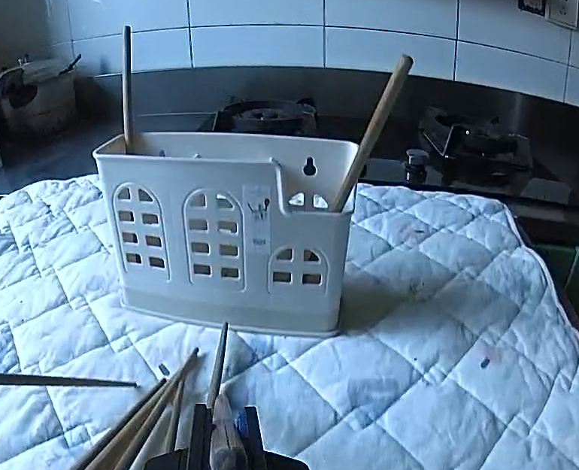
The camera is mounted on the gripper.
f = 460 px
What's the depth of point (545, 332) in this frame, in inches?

It's 14.7 inches away.

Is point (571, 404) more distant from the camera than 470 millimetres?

No

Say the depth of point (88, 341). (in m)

I'd say 0.346 metres.

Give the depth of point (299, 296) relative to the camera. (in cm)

Estimated at 35.3 centimetres.

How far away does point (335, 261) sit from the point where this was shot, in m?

Estimated at 0.340 metres.

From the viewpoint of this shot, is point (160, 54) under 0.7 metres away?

No

